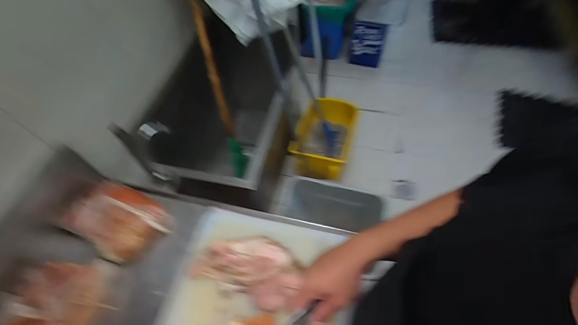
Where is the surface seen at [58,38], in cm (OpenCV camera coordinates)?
(-79.2, -42.5, 100.2)

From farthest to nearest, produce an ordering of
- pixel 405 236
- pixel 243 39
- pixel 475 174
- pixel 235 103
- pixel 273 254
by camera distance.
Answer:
pixel 475 174 → pixel 235 103 → pixel 243 39 → pixel 273 254 → pixel 405 236

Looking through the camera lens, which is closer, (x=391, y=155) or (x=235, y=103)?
(x=235, y=103)

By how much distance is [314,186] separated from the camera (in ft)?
3.690

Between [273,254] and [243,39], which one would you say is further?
[243,39]

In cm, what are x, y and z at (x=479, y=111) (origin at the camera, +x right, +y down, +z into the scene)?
(118.1, -31.8, 181.3)

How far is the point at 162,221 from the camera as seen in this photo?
65.7 cm

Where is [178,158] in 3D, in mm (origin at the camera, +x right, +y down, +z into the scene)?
(-550, -19, 1448)

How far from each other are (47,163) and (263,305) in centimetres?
54.6

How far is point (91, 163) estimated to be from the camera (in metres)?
0.704

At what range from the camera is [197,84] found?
3.963 ft

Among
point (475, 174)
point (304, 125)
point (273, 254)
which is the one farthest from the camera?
point (475, 174)

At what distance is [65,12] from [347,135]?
1306mm

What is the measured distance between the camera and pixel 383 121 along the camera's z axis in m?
1.800

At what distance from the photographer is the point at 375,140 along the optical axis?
1.705 m

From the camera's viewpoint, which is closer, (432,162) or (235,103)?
(235,103)

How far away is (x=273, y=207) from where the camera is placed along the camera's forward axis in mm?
1449

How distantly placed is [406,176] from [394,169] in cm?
7.5

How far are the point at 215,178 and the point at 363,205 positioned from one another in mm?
586

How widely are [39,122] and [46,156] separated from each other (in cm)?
7.3

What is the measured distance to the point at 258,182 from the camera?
92.7cm

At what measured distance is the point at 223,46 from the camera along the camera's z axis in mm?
1032

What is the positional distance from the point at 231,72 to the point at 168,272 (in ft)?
2.617
